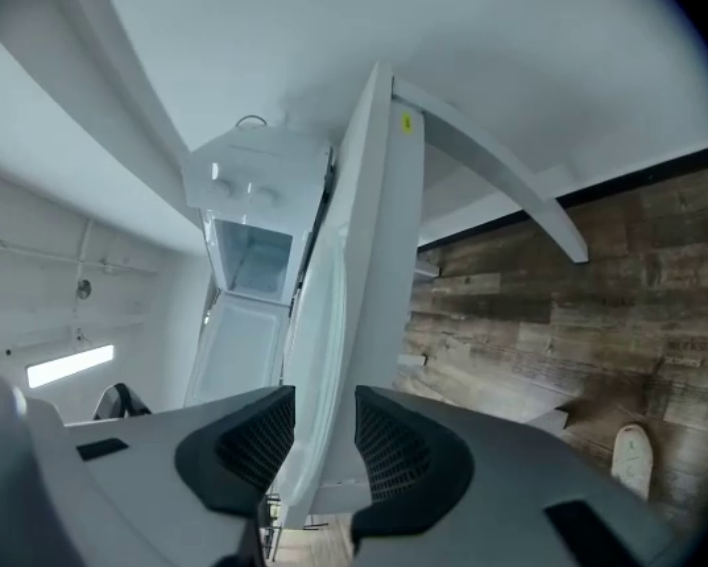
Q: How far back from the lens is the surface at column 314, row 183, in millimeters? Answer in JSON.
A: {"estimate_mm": 286}
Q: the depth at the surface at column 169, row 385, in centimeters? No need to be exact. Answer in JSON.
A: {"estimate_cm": 234}
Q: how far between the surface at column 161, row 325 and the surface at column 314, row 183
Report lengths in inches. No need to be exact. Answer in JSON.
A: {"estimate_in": 151}
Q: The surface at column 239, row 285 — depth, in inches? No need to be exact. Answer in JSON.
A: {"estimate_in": 23}
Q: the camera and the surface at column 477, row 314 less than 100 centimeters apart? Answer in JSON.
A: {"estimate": true}
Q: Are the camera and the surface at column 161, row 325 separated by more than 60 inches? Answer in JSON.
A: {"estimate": true}
